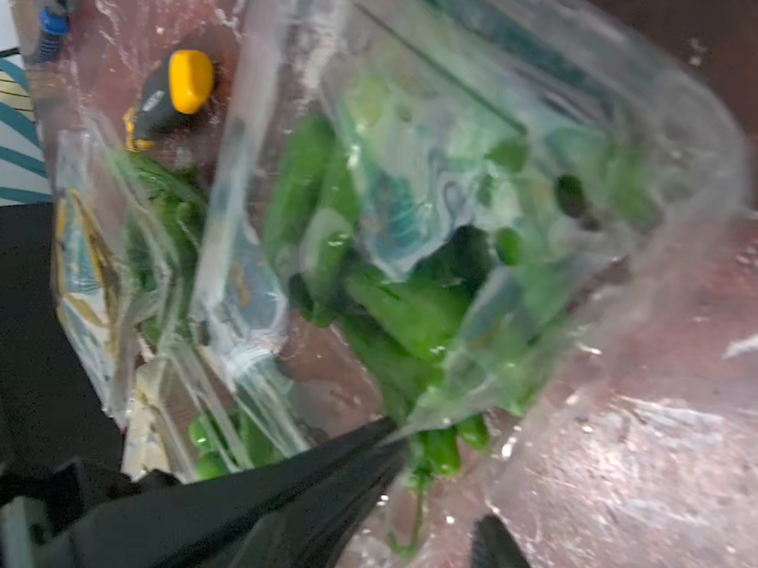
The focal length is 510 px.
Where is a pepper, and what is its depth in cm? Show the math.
Location: (415, 309)
Edges: (385, 331), (415, 275)
Apparent size = √((415 - 385)² + (331 - 275)²) = 64 px
Real size ≈ 1.9 cm
Depth = focal length × real size / apparent size = 510 × 1.9 / 64 = 15.1 cm
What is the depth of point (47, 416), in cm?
51.5
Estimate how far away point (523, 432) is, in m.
0.190
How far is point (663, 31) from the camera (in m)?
0.134
